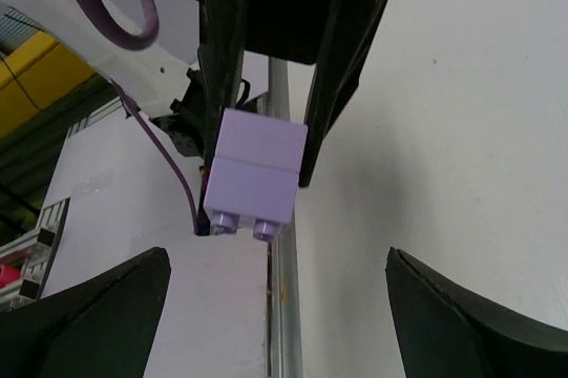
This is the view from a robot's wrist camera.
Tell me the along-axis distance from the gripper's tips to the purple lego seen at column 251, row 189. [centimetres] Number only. 1.9
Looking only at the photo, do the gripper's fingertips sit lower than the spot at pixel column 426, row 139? Yes
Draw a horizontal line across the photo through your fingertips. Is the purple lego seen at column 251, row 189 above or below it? Above
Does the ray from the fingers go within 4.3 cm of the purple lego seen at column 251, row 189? Yes
